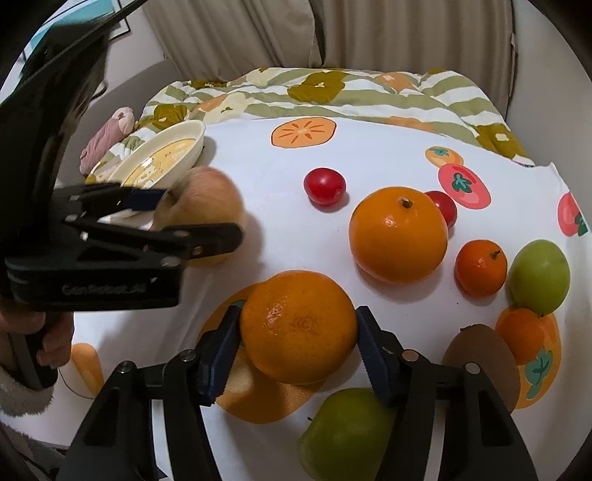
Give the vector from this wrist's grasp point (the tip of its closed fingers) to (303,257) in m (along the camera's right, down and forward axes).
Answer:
(0.004, -0.033, 0.032)

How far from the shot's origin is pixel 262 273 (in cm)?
16.0

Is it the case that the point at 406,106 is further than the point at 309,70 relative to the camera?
No

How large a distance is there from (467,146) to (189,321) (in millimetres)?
346

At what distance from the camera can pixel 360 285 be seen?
0.142 metres

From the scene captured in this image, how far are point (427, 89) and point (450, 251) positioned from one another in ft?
3.172

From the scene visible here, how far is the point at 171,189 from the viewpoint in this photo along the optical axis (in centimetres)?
14.1

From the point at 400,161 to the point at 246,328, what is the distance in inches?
8.00

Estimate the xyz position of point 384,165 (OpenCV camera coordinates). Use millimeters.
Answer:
(86, -85, 196)

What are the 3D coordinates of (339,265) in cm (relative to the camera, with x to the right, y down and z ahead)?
(2.9, 0.8, 15.3)

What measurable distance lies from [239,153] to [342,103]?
58.2cm

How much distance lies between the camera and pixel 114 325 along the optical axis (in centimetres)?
15.9

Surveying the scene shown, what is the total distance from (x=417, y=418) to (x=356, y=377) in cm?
7.3

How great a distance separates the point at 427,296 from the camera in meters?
0.128

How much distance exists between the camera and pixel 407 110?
1.727ft

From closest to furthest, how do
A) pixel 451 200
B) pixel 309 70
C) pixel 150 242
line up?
pixel 150 242
pixel 451 200
pixel 309 70

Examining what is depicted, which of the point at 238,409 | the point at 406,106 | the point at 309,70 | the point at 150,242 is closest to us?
the point at 150,242

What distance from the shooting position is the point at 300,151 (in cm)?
23.0

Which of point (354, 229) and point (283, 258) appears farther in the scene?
point (283, 258)

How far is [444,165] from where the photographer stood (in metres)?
0.184

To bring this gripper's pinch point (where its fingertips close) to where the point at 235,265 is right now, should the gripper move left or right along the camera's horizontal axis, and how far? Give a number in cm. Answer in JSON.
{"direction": "left", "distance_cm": 4.8}

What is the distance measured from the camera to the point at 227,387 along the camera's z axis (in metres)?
0.121

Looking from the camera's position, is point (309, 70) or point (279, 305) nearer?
point (279, 305)

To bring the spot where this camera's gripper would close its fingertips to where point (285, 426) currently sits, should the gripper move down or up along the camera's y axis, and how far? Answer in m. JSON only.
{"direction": "down", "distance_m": 0.064}

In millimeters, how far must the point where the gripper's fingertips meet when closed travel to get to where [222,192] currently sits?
90

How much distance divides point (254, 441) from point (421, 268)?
0.456ft

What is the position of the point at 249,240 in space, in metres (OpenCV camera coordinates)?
(-0.037, -0.010, 0.178)
